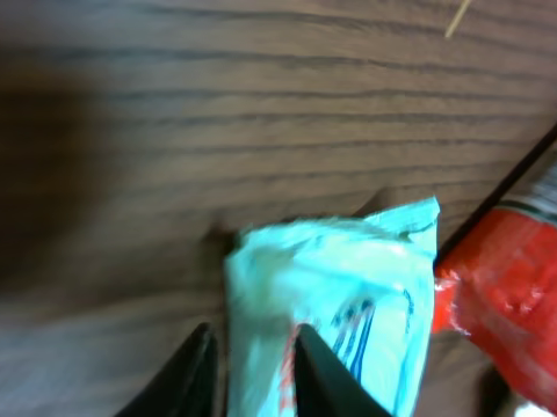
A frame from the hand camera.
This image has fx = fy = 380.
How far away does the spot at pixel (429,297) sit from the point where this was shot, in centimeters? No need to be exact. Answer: 14
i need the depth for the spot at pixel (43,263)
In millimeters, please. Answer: 88
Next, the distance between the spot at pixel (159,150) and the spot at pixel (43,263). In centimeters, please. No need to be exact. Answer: 4
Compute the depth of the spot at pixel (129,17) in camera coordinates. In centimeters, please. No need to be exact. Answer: 9
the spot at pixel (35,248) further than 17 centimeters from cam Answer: Nope
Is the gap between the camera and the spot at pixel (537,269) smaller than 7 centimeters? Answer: Nope
